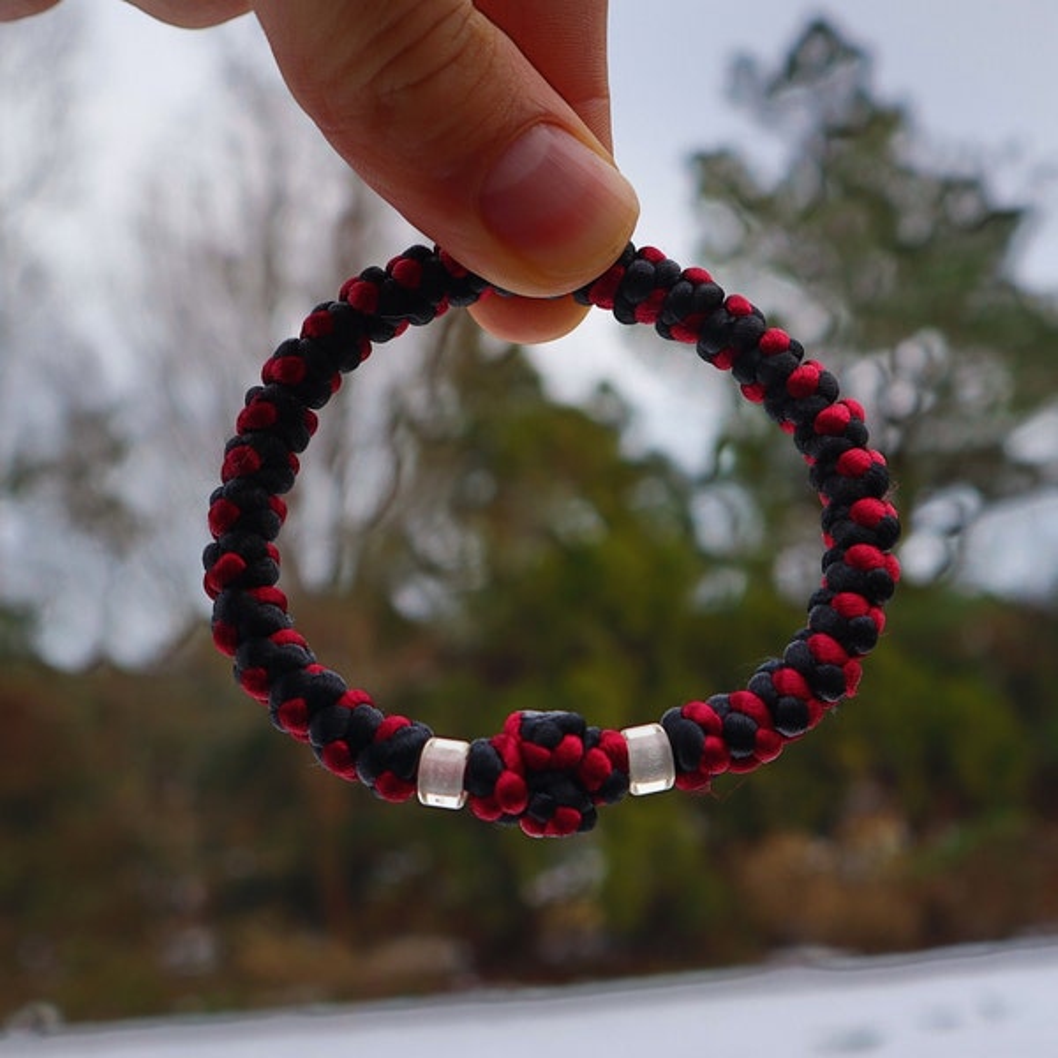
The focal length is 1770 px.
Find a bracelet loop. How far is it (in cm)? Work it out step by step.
Position in the image: (547, 743)
Opposite edges: (203, 563), (896, 563)
Span in pixels = 896 - 203 = 693 px
Real span ≈ 8.0 cm
Distance from the camera = focal length · real span / span in pixels = 1770 · 8.0 / 693 = 20.4 cm
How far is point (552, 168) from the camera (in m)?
0.20
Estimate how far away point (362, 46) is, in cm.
19.7
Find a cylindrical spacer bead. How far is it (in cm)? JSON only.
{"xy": [649, 759], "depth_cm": 19.9}
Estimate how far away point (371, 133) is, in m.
0.20
